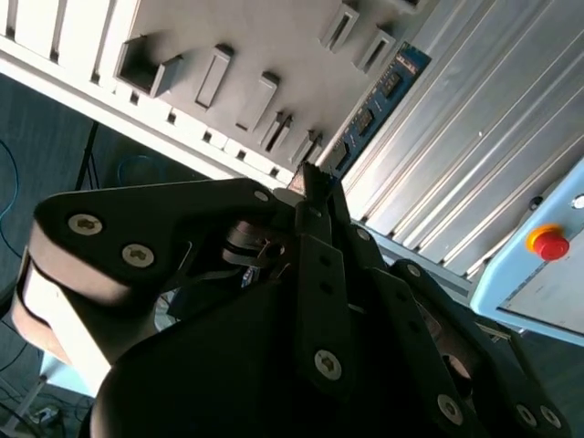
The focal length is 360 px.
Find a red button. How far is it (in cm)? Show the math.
Position in the image: (547, 242)
Edge pixels: (538, 227), (555, 260)
Size in pixels = sqrt((555 - 538)**2 + (260 - 227)**2) = 37 px
Real size ~ 3.6 cm
Distance from the camera = focal length * real size / size in pixels = 360 * 3.6 / 37 = 35.0 cm
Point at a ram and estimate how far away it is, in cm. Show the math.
Position in the image: (375, 104)
Edge pixels: (329, 171), (418, 50)
Size in pixels = sqrt((418 - 329)**2 + (171 - 50)**2) = 150 px
Real size ~ 5.7 cm
Distance from the camera = focal length * real size / size in pixels = 360 * 5.7 / 150 = 13.7 cm
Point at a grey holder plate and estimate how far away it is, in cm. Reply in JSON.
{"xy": [246, 36], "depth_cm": 31.6}
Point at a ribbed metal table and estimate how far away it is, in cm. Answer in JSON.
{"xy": [474, 155], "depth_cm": 37.0}
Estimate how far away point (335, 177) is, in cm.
15.3
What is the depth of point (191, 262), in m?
0.102
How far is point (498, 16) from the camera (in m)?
0.302
